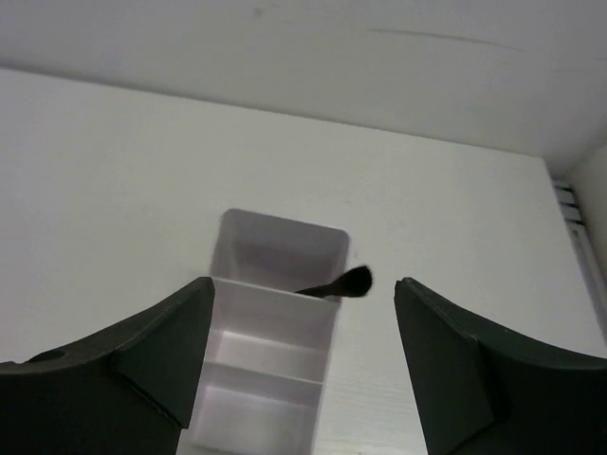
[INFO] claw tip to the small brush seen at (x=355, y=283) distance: 0.10 m.
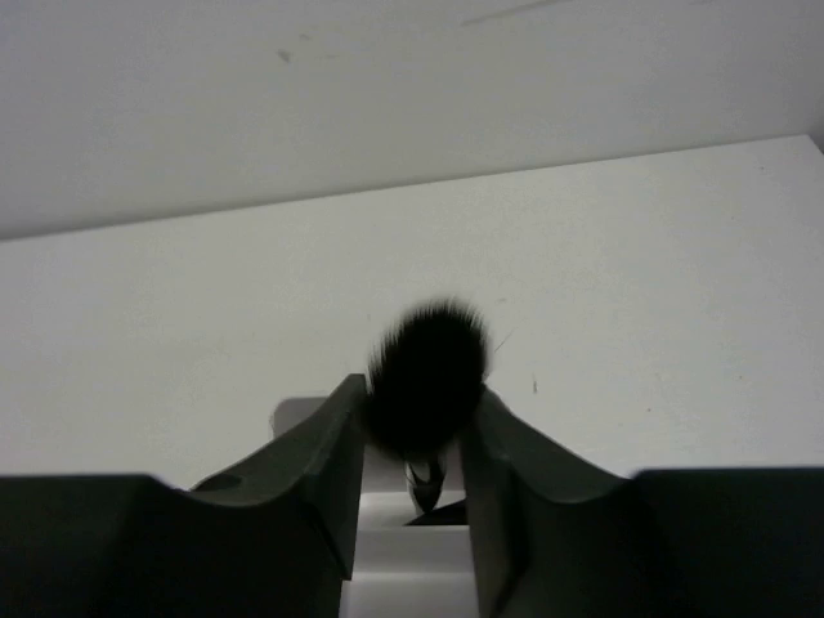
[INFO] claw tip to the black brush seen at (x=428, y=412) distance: 0.02 m.
